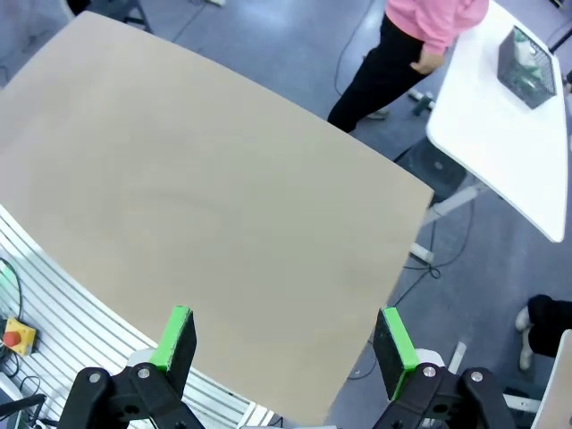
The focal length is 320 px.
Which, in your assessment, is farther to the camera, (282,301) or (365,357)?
(365,357)

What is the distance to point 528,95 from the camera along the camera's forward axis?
0.875 meters

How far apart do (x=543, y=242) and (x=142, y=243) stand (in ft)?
8.077

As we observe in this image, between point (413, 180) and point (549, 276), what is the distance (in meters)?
1.936

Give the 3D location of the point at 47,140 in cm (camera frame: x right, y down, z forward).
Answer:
(-58.4, -19.8, 61.8)

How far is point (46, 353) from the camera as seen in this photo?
606 millimetres

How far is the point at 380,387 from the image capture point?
141.0 cm

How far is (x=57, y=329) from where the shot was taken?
631 millimetres

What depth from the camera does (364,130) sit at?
180.4 centimetres

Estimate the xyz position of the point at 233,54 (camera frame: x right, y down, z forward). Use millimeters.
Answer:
(-338, -1058, 1834)

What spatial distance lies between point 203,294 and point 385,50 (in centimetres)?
101.7

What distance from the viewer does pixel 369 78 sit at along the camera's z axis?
1.180 meters

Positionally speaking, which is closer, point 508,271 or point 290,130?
point 290,130

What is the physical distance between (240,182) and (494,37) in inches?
49.22

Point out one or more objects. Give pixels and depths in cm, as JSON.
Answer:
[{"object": "person", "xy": [429, 17], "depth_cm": 77.8}, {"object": "side table", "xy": [500, 135], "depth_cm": 83.7}, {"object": "basket", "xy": [526, 57], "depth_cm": 80.4}]

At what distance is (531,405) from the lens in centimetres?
81.7

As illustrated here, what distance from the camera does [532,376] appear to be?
60.67 inches

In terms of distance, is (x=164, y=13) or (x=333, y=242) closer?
(x=333, y=242)
